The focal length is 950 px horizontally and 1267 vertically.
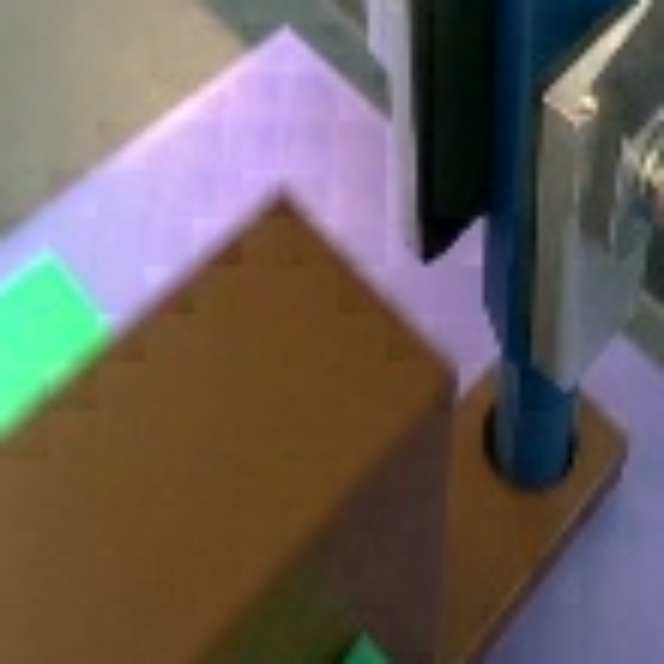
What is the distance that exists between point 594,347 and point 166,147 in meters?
0.132

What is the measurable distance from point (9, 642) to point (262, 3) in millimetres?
289

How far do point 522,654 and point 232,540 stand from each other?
0.307 ft

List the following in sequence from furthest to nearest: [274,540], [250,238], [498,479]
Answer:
[498,479], [250,238], [274,540]

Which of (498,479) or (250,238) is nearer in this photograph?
(250,238)

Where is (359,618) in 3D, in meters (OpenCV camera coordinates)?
(0.003, 0.027, 0.117)

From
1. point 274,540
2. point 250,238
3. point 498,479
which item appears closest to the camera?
point 274,540

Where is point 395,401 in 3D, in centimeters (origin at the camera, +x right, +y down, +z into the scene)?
(0.7, 0.6, 10.6)

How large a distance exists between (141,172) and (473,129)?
0.368 feet

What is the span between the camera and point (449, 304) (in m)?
0.217

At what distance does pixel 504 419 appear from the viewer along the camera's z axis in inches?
7.00

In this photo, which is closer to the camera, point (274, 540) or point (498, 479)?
point (274, 540)

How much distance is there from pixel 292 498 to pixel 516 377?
0.265 ft

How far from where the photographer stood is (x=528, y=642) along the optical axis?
0.574 ft

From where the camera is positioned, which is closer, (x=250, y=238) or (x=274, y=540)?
(x=274, y=540)

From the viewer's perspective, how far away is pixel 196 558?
9.7cm

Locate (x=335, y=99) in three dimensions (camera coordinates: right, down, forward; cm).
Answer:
(0.2, -4.5, 25.2)

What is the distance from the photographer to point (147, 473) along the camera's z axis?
10.2 centimetres

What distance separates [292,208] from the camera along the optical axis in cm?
12.0

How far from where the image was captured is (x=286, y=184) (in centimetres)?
23.7

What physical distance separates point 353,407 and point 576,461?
9.3 centimetres

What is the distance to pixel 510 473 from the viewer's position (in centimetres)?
18.2

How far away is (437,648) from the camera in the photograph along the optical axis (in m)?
0.166
